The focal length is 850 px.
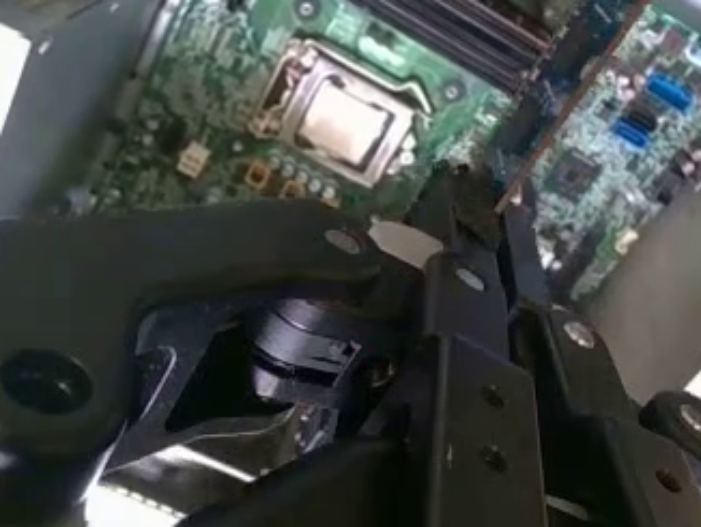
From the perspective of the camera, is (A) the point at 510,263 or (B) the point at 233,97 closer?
(A) the point at 510,263

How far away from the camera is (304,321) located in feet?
0.342

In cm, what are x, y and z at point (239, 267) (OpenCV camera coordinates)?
(-1.2, 0.0, 9.6)

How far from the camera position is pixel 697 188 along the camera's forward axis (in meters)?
0.383

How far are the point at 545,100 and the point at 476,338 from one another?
0.065 m

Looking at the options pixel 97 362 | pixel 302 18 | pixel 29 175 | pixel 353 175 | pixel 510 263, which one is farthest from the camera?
pixel 353 175

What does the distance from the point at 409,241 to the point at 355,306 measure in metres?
0.026

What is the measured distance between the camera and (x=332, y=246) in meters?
0.108

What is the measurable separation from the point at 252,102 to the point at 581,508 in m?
0.341

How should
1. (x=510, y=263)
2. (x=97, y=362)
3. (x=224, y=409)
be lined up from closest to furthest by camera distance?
(x=97, y=362) → (x=224, y=409) → (x=510, y=263)

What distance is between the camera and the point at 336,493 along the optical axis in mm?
79

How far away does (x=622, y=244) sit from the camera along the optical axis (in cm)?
41.8

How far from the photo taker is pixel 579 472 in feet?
0.310

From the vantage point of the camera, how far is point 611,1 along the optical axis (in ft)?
0.476

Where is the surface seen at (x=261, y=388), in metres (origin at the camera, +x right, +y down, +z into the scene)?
(-0.011, 0.015, 0.107)

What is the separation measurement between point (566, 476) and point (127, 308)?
2.06 inches

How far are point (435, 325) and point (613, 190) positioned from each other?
331 millimetres

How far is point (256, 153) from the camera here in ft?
1.380

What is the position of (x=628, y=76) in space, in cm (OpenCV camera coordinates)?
(12.8, -8.6, 38.0)

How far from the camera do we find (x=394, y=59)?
15.38 inches

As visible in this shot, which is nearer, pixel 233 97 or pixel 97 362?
pixel 97 362

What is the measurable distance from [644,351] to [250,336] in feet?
0.968

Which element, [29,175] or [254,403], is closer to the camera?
[254,403]
